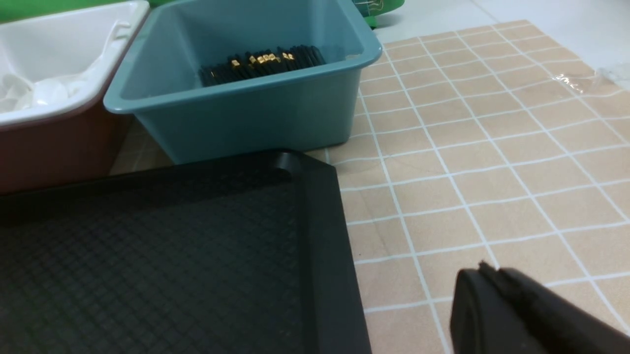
> how about the chopsticks at pixel (261, 64), is it farther than 100cm from the camera
Reply YES or NO.
NO
> What's the distance to the blue box at pixel (245, 113) from the camera position?
38.3cm
> what depth is point (294, 84) at
36.3cm
> which one is more distant point (565, 256) or point (459, 38)
Point (459, 38)
